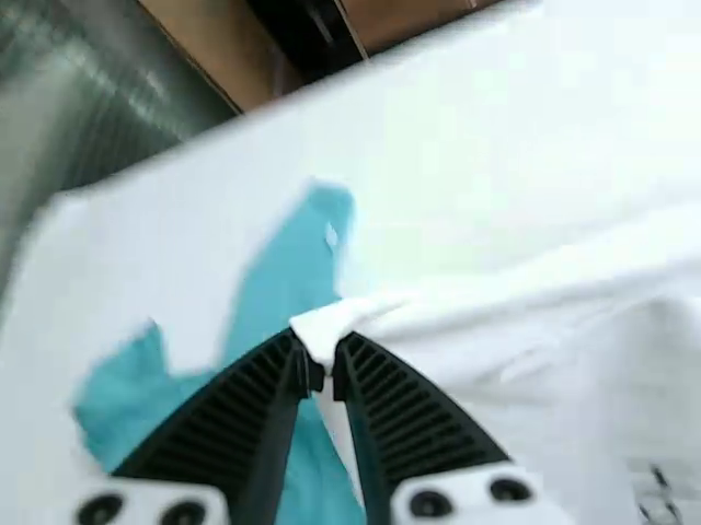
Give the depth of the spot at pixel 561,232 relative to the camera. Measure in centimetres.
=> 29.7 centimetres
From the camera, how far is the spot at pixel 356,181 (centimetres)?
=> 37.1 centimetres
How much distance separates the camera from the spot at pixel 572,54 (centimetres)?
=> 35.2 centimetres
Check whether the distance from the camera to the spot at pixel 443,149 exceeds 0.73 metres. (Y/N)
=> N
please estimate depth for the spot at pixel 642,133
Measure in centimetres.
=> 30.3 centimetres
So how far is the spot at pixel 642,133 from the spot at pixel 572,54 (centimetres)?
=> 8.6 centimetres
